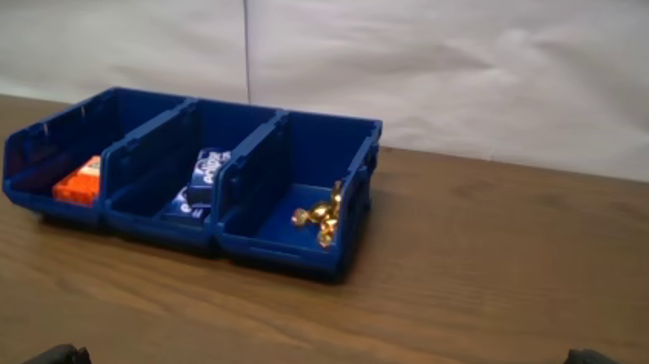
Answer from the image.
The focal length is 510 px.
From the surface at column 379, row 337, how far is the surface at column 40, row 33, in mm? 604 mm
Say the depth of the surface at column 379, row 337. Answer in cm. 34.0 cm
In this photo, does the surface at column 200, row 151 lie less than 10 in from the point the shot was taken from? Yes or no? no
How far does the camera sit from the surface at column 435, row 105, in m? 0.556 m
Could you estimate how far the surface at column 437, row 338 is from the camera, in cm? 34.0 cm
